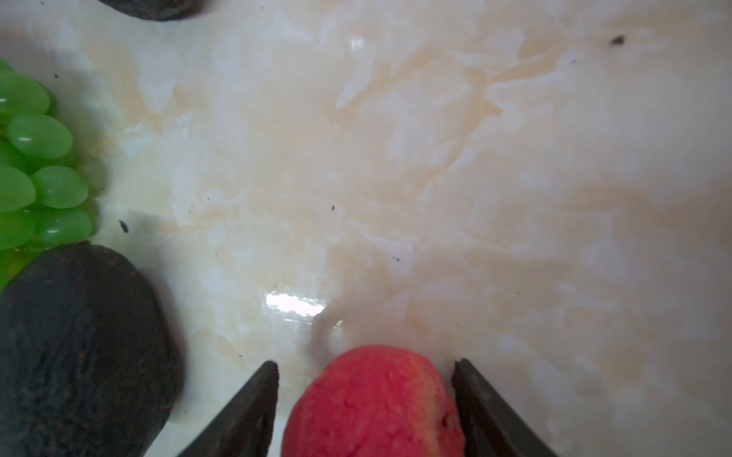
Input: Which of the surface at (647,25) and the surface at (93,221) is the camera farther from? Format: JSON
Output: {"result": "surface at (93,221)"}
Input: Is the surface at (418,339) nearer the camera than the surface at (478,378) is? Format: JSON
Output: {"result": false}
Input: Could you check which is nearer to the camera, the surface at (211,396) or the surface at (81,400)? Format: JSON
Output: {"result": "surface at (81,400)"}
Input: Looking at this photo, what's the depth of the surface at (162,81)? [centimetres] Format: JSON
Output: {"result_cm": 12.2}
Input: Using depth, how far is the surface at (418,339) from the surface at (162,81)? [centimetres] Format: JSON
Output: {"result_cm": 16.0}
Input: Give the 3D distance separating the surface at (211,396) and the surface at (93,221). [centimetres] Format: JSON
Output: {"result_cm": 10.5}
